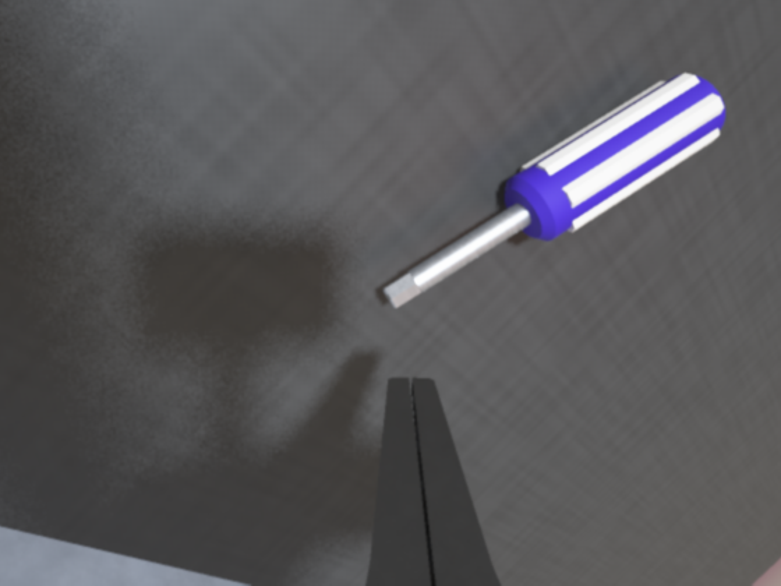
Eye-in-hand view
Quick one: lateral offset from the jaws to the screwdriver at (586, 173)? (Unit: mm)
Right 58 mm.
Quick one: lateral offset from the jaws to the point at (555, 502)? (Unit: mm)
Right 98 mm.
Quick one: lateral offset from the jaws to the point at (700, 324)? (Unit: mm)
Right 169 mm.
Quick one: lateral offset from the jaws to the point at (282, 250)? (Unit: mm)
Left 38 mm.
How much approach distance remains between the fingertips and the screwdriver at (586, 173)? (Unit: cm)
5 cm.
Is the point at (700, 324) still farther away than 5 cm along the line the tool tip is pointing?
Yes.
